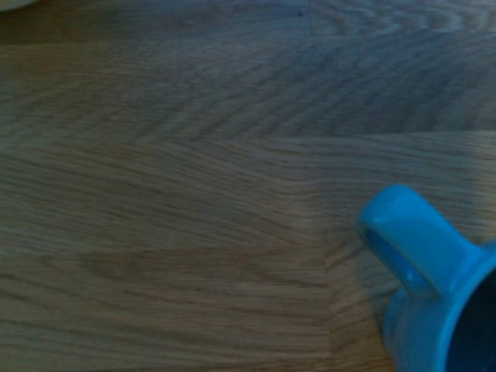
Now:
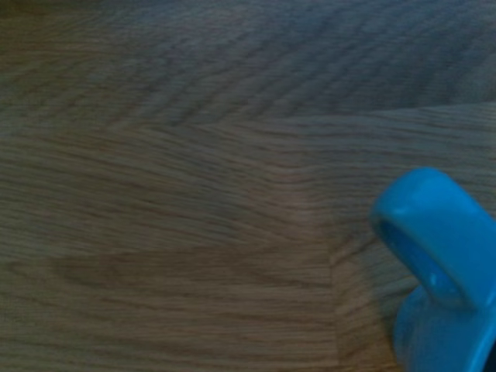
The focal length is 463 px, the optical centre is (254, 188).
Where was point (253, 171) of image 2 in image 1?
[260, 183]
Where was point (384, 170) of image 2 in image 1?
[374, 186]
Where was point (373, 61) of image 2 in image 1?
[367, 93]
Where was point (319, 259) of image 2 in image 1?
[317, 262]
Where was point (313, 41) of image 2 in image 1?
[316, 74]
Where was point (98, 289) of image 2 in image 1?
[121, 282]
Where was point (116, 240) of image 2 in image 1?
[138, 239]
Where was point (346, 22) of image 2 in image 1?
[344, 59]
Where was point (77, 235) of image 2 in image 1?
[105, 233]
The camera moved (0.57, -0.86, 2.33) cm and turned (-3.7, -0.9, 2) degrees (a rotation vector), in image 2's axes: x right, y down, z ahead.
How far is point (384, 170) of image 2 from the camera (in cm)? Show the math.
In image 1: (374, 186)
Lens distortion: small
Corrected for the turn = (374, 186) rotated by (3.7, 0.9, -2) degrees = (381, 152)
Shift in y = 152 - 170 = -18 px
Pixels from centre = 152 - 188 = -36 px
Depth = (focal length * move down - pixels from centre * move ahead) / shift = (463 * (-0.86) - (-36) * 2.33) / (-18) = (-398.18 - (-83.88)) / (-18) = -314.3 / (-18) = 17.5 cm
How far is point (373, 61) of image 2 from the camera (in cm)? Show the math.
In image 1: (367, 93)
Lens distortion: small
Corrected for the turn = (367, 93) rotated by (3.7, 0.9, -2) degrees = (373, 57)
Shift in y = 57 - 61 = -4 px, too small to triangulate
Estimated depth ≈ 16.8 cm
